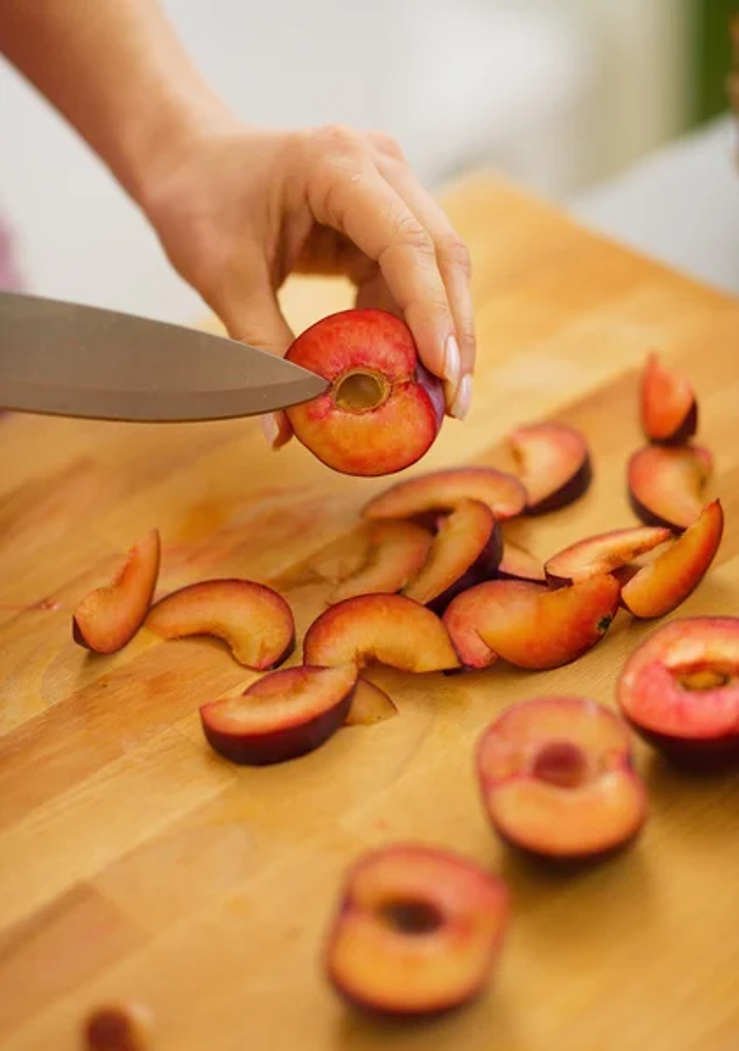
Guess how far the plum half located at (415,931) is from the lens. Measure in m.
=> 0.55 m
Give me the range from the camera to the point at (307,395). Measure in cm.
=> 64 cm
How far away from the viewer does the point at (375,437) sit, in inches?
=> 26 in
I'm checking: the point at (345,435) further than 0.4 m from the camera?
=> yes
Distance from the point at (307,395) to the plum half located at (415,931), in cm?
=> 17 cm
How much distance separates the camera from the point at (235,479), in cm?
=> 73 cm
